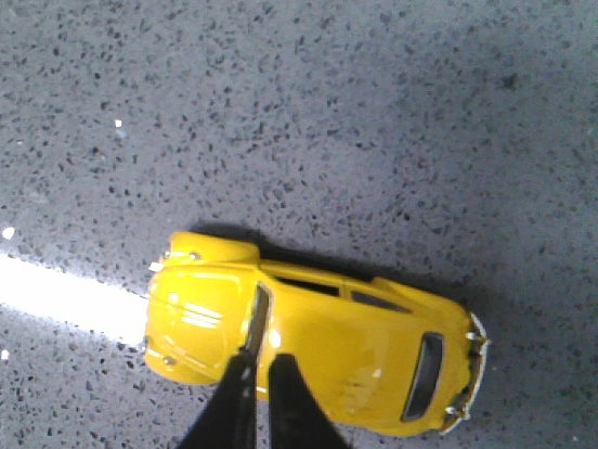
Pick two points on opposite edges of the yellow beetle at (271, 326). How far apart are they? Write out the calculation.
Actual span: about 10.7 cm
Opposite edges: (150, 296), (480, 379)
Span in the image = sqrt((480 - 150)^2 + (379 - 296)^2) = 340 px
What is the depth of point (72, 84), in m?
0.18
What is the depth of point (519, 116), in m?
0.18
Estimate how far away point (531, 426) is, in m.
0.18
